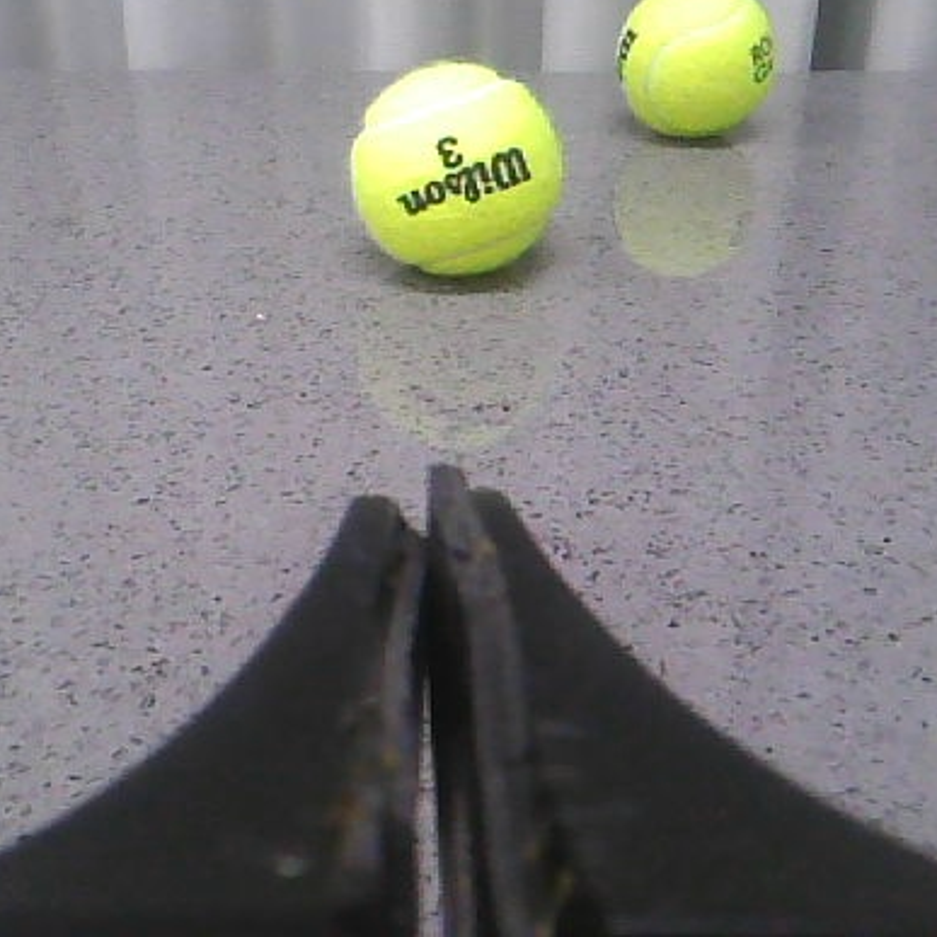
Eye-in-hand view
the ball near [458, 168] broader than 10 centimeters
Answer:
No.
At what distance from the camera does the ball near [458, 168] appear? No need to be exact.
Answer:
0.36 meters.
